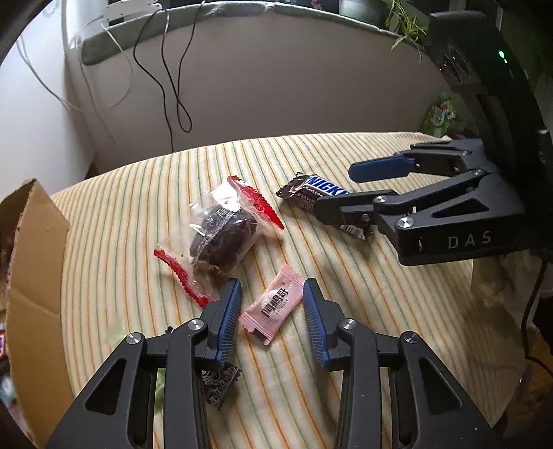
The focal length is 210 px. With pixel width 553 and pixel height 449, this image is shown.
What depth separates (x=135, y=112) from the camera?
0.376 m

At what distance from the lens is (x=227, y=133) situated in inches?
19.99

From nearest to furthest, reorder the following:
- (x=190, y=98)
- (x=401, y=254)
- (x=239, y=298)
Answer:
1. (x=401, y=254)
2. (x=239, y=298)
3. (x=190, y=98)

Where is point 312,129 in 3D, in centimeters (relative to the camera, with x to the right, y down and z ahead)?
(11.8, -29.7, 57.4)

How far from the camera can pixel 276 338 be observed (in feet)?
0.368

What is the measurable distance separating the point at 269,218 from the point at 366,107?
633 millimetres

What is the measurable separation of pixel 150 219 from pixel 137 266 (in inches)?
1.59

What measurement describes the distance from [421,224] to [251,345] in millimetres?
106

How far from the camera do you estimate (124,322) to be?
0.341 feet

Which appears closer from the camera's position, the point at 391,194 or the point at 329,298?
the point at 391,194

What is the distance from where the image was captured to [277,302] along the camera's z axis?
0.121 m

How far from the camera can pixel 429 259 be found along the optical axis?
0.066 m

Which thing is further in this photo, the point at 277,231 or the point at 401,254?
the point at 277,231

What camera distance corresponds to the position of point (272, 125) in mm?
528

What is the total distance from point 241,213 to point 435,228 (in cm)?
10.4

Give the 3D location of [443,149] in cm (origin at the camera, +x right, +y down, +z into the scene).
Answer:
(12.6, -5.9, 11.1)

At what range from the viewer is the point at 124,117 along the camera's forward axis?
0.371 m

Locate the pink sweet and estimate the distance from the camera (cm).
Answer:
(274, 304), 12.0 cm
